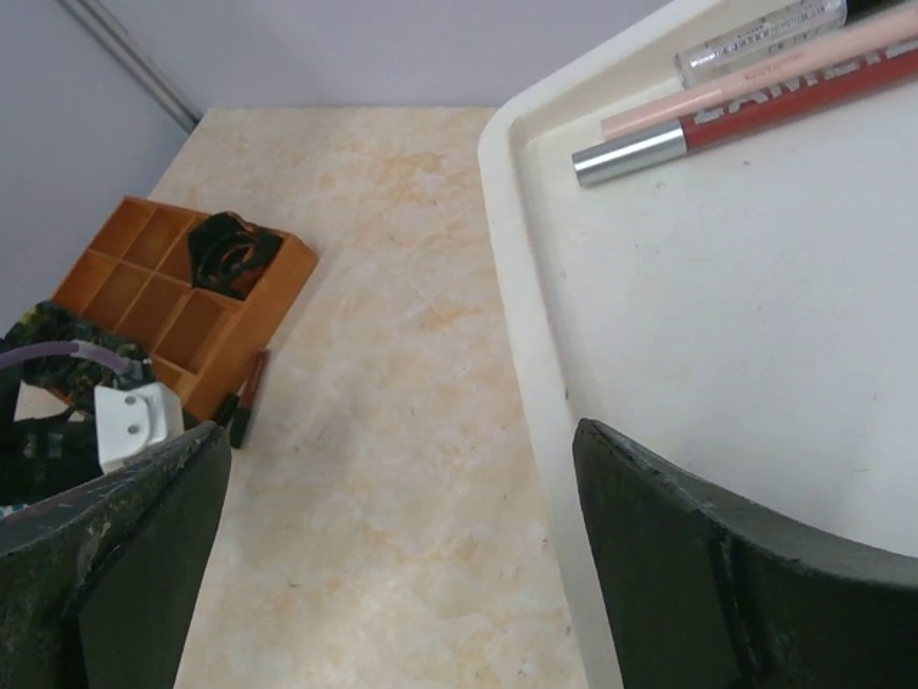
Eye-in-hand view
What forward advance puts the fingertips level with the long pale-pink pencil at (854,42) in mm?
Roughly 136 millimeters.
lateral offset of the long pale-pink pencil at (854,42) from the gripper fingers in mm?
155 millimeters right, roughly.
